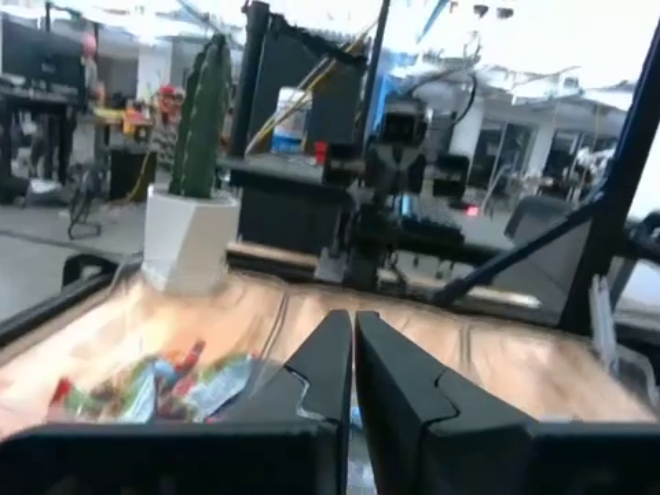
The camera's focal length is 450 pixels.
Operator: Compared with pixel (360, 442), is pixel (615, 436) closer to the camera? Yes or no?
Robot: Yes.
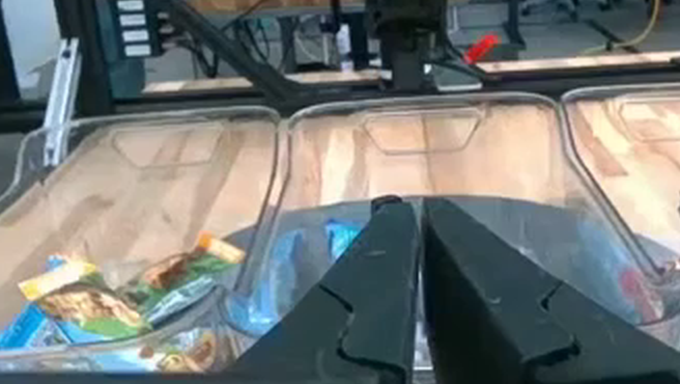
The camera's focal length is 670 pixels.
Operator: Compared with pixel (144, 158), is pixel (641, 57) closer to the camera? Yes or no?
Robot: No.
